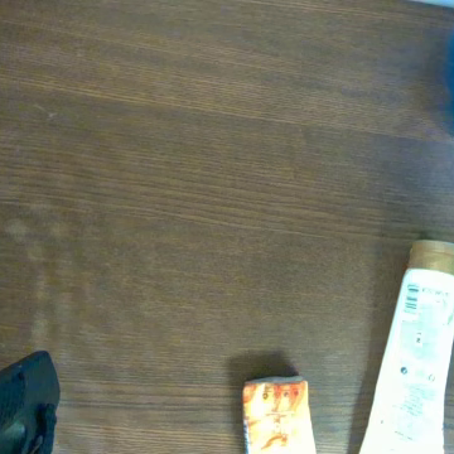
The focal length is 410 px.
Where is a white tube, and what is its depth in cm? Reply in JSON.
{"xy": [405, 424], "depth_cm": 33.9}
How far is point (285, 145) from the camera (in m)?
0.388
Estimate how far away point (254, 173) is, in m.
0.381
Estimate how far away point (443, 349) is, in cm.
33.7
